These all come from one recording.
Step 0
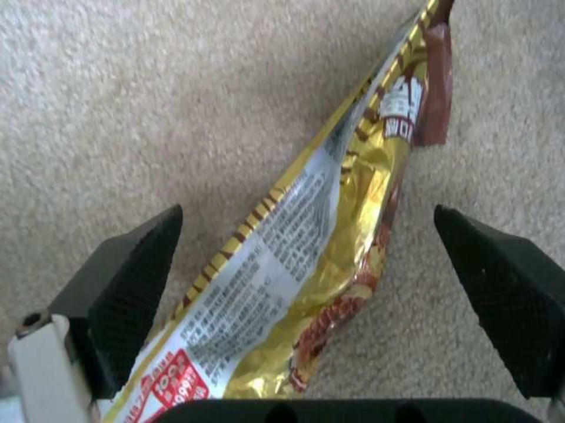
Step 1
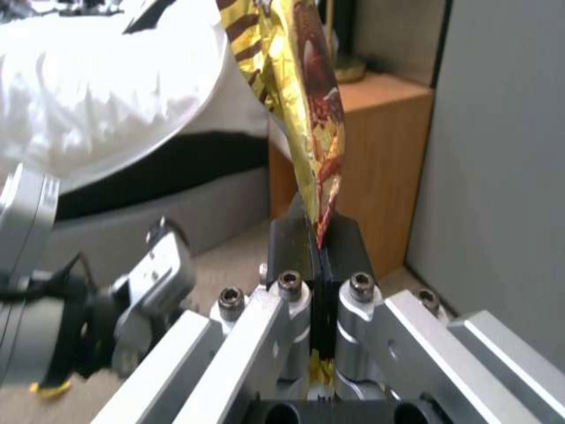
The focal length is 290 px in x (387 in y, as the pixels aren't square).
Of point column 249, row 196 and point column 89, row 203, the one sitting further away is point column 249, row 196.
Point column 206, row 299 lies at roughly 916 millimetres from the camera.
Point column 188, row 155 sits 945 millimetres from the camera.
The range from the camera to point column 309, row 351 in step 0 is 106 millimetres.
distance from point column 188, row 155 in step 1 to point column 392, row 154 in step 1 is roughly 627 millimetres
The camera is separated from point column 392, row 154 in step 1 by 759 millimetres.
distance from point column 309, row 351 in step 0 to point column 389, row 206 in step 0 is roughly 51 millimetres
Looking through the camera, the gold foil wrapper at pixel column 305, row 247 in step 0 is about 126 millimetres away.
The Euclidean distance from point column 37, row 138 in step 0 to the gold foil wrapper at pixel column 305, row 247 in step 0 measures 130 millimetres.
